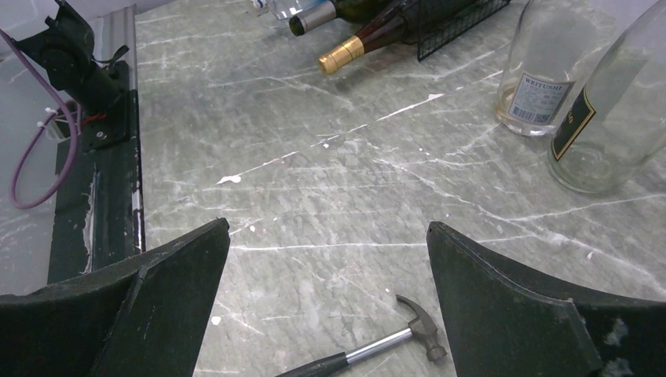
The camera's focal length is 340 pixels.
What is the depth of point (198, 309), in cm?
11.9
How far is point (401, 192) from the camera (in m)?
0.400
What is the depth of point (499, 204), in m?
0.374
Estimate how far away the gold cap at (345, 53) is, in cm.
47.2
